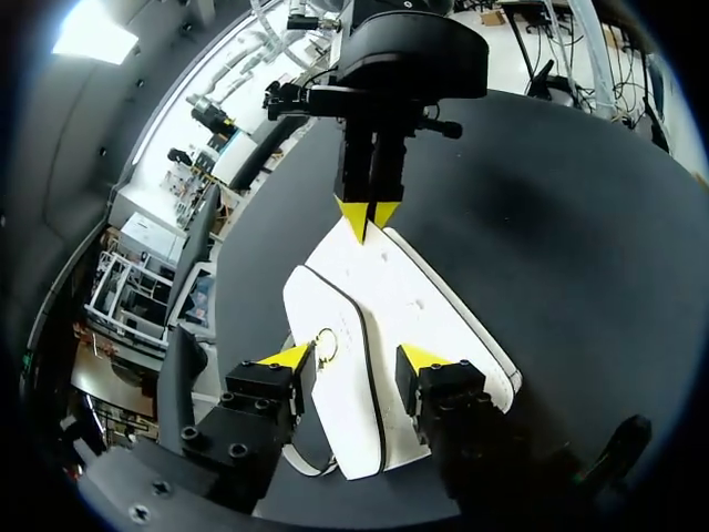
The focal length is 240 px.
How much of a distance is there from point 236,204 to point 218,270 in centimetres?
438.7

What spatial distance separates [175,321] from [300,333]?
1713 millimetres

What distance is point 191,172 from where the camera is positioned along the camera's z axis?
399.2cm

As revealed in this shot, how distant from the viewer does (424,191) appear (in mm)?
246

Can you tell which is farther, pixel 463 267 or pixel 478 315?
pixel 463 267

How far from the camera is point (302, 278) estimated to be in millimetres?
222

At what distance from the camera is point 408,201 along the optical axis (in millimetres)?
256

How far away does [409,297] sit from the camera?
0.481 feet

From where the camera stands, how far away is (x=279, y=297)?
0.342m

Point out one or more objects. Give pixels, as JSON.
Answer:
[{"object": "small metal ring", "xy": [324, 348]}]

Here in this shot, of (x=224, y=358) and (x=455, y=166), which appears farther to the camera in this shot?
(x=224, y=358)

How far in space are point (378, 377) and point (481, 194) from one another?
187 mm

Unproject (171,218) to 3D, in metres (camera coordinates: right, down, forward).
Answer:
(-4.099, -1.006, 4.008)

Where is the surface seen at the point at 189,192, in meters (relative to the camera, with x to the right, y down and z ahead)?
(-3.741, -1.630, 4.210)

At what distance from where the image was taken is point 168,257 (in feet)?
10.903

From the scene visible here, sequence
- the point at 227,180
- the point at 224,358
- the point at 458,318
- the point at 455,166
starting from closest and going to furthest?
the point at 458,318 < the point at 455,166 < the point at 224,358 < the point at 227,180

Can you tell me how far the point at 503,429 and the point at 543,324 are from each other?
0.117m

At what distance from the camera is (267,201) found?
574mm
